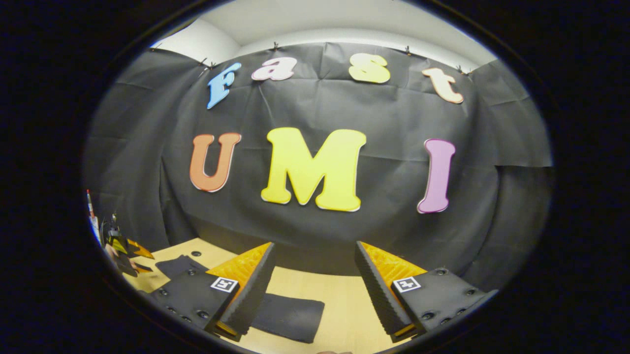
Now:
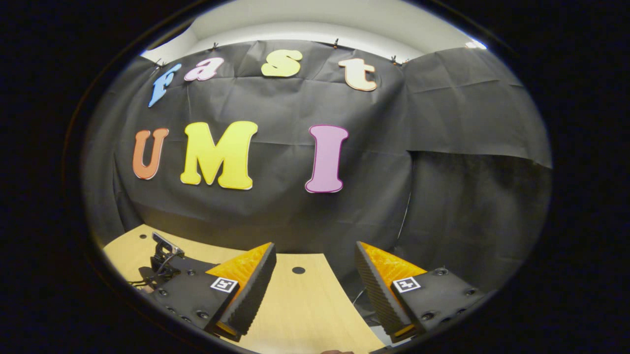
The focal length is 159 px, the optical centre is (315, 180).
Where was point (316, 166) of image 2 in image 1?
[430, 184]
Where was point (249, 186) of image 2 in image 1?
[356, 207]
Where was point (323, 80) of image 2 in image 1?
[415, 90]
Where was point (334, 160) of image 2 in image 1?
[444, 177]
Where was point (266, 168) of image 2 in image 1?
[376, 187]
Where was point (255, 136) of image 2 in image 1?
[363, 149]
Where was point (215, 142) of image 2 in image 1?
[313, 153]
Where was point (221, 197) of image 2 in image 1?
[317, 220]
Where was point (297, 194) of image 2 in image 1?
[407, 216]
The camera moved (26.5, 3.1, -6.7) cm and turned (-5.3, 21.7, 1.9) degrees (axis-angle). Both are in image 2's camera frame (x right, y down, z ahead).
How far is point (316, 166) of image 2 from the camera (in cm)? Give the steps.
Same point in image 1: (430, 184)
Lens distortion: too large to triangulate
Depth: about 82.8 cm
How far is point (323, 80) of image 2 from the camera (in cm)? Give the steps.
Same point in image 1: (415, 90)
Lens distortion: too large to triangulate
Depth: about 87.6 cm
